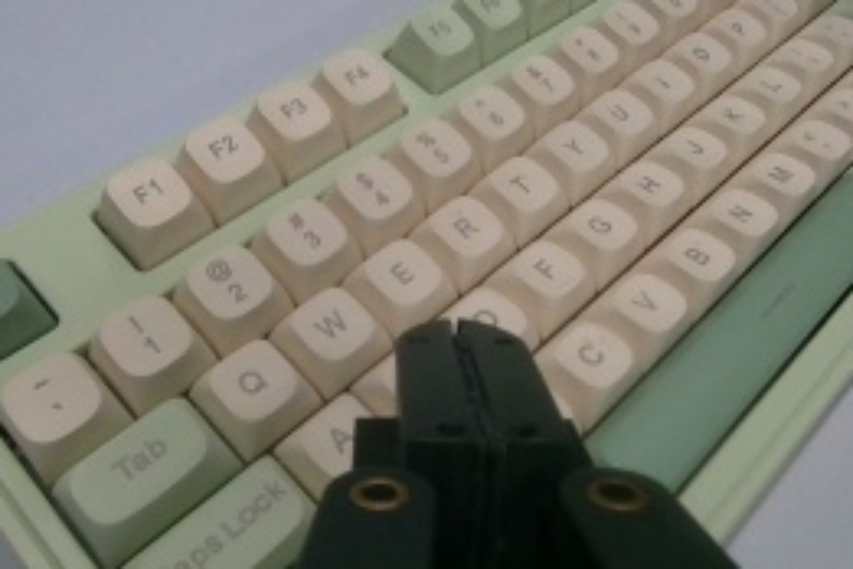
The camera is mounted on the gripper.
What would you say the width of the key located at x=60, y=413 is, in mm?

Somewhere near 16 mm.

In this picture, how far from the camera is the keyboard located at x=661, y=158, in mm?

It's 171 mm away.

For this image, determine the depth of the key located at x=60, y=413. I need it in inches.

4.7 in from the camera.

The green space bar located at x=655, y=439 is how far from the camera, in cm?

13.0 cm or so.

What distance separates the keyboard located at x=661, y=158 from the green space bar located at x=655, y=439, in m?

Just about 0.076 m.

